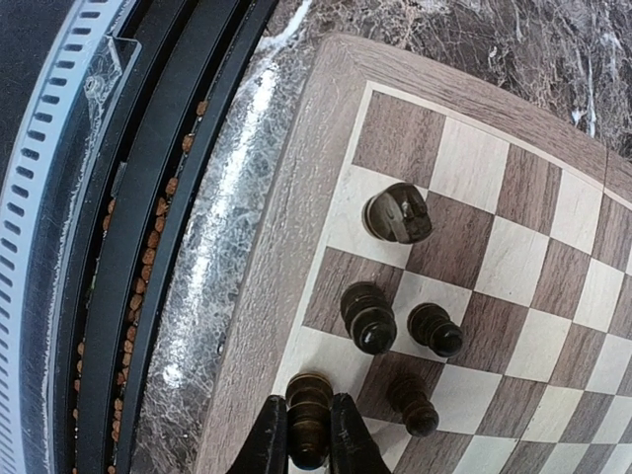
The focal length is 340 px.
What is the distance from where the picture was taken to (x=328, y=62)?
0.117m

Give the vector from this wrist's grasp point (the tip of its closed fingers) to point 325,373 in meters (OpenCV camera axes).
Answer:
(0.007, 0.000, 0.028)

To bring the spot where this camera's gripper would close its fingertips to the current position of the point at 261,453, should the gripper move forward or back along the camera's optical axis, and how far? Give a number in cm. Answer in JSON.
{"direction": "back", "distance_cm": 3.1}

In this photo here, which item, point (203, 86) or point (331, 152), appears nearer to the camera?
point (331, 152)

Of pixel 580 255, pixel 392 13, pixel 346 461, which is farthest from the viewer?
pixel 392 13

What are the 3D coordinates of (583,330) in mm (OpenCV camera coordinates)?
(127, 43, 116)

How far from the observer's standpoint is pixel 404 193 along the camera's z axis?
82 mm

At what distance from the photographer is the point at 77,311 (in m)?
0.148

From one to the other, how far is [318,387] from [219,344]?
5.7 centimetres

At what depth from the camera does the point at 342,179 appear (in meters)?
0.119

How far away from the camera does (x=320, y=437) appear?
6.9 centimetres

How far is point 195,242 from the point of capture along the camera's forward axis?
146 mm

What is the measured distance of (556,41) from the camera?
0.452 feet

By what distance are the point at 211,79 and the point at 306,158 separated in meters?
0.069

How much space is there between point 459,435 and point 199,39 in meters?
0.220

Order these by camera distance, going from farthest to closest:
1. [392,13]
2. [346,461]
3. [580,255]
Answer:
[392,13] > [580,255] > [346,461]

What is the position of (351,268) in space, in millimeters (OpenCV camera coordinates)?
(16, 11, 120)

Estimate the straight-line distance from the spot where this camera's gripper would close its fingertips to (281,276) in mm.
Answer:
48

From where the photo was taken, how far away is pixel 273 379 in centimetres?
12.2

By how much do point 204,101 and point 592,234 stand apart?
0.622 feet

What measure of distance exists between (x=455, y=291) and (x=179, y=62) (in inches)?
6.31

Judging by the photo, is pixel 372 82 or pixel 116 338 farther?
pixel 116 338

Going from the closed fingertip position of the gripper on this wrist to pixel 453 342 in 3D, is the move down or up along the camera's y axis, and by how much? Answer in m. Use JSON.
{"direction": "up", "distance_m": 0.020}

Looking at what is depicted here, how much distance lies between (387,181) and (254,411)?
103mm

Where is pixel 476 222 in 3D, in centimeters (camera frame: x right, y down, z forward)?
(6.4, -0.6, 11.7)

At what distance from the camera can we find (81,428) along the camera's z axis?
15.2 cm
